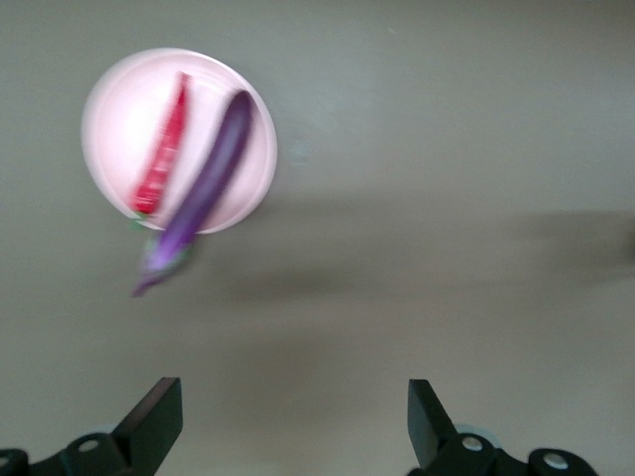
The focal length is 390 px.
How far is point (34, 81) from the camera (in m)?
0.412
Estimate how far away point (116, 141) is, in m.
0.425
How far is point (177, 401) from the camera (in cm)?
14.5
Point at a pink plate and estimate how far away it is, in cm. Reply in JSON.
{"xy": [119, 109], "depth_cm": 41.8}
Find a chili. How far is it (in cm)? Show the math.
Pixel: (164, 150)
Opposite edges: (140, 213), (188, 85)
Apparent span = √((188 − 140)² + (213 − 85)²) = 137 px
Actual span ≈ 14.8 cm
Depth = focal length × actual span / apparent span = 390 × 14.8 / 137 = 42.1 cm
